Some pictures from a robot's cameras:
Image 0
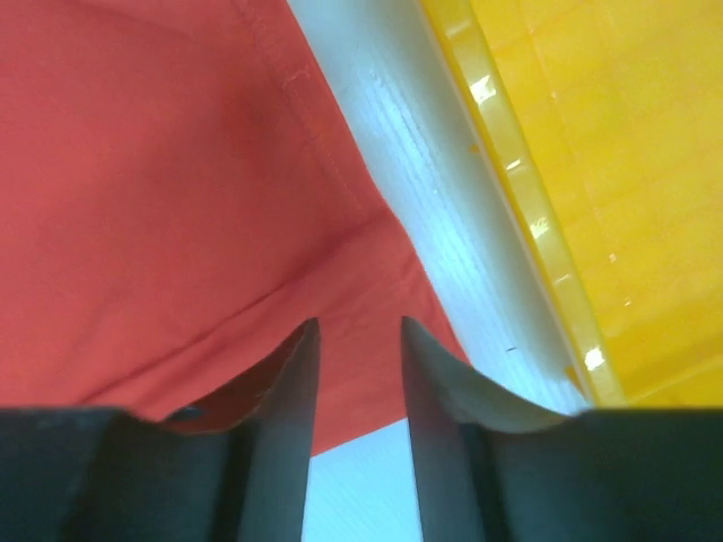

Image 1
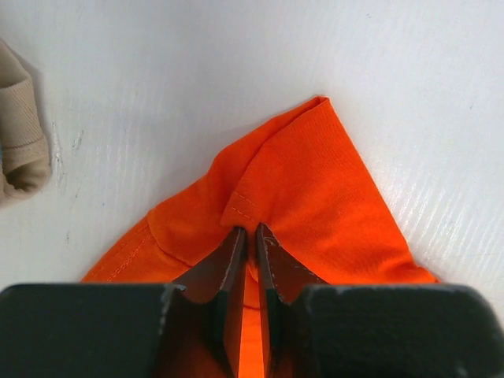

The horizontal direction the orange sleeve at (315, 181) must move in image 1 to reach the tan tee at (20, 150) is left.
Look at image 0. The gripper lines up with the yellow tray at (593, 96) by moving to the right.
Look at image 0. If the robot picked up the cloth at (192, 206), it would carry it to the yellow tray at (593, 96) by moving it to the right in the frame.
